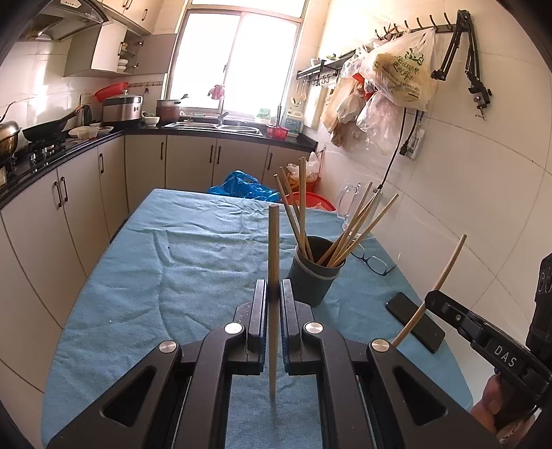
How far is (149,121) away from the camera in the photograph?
130.2 cm

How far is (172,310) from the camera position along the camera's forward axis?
273 mm

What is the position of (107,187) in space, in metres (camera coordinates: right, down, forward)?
(-1.116, -0.254, 1.081)

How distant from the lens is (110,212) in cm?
116.8

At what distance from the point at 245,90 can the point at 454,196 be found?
6.210 feet

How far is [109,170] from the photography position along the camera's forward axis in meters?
1.067

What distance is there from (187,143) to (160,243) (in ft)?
3.833

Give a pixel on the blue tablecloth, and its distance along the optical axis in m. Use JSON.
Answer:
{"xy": [154, 277], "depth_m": 0.315}

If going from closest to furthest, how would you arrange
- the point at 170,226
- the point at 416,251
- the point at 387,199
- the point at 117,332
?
the point at 117,332 < the point at 170,226 < the point at 416,251 < the point at 387,199

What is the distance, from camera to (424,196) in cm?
57.6

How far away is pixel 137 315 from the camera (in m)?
0.243

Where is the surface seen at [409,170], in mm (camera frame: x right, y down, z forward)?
(481, -199, 645)

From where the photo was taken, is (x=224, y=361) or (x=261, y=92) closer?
(x=224, y=361)

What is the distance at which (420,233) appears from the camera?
0.582 meters

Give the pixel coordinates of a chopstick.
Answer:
(274, 249)

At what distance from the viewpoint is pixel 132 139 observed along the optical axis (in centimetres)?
119.7

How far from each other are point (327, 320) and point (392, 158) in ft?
2.205

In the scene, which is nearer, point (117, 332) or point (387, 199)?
point (117, 332)

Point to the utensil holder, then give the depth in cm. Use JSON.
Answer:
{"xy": [314, 274], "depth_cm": 30.2}

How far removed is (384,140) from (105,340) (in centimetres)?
95.4
